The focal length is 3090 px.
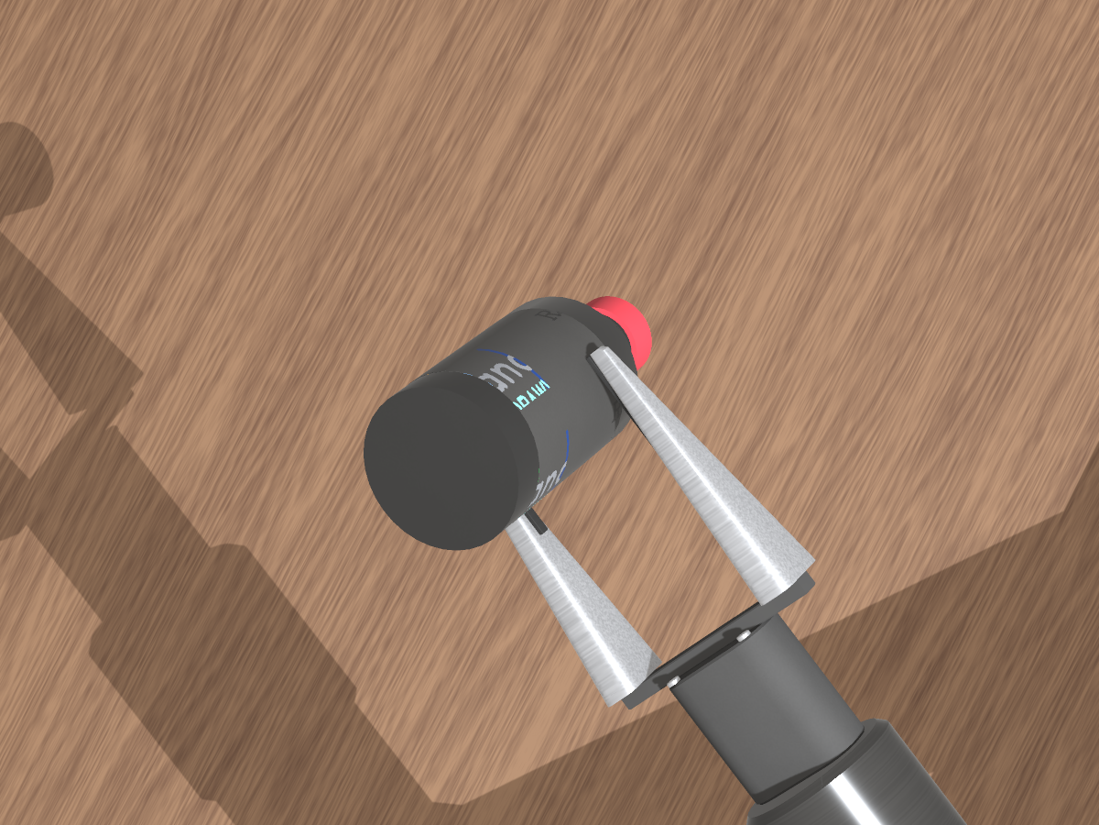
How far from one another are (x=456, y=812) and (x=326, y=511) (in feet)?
0.686

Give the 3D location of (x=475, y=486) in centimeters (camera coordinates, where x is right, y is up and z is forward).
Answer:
(-2.4, -2.4, 99.2)

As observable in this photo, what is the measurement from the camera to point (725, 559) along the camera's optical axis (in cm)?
197.9

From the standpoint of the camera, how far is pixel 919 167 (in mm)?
2000

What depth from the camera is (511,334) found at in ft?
3.377

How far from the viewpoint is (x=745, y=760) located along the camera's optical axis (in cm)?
104.7

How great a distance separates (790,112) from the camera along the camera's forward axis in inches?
78.84

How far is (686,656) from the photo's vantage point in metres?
1.055

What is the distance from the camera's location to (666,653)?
197.4 centimetres

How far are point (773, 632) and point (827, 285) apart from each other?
0.974m

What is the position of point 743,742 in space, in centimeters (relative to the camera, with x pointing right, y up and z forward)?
(6.5, -11.2, 104.5)

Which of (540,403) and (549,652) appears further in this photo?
(549,652)

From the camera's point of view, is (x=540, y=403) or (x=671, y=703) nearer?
(x=540, y=403)

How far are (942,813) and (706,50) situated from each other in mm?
1037

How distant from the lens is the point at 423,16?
2007 mm

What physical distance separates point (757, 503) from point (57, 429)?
3.369 feet

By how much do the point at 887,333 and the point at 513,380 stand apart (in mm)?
1017

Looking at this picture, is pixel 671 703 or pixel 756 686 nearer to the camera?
pixel 756 686

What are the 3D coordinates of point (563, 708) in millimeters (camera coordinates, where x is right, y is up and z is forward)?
(9, -188, 1971)

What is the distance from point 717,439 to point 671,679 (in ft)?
3.069

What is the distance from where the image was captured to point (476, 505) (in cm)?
99.4
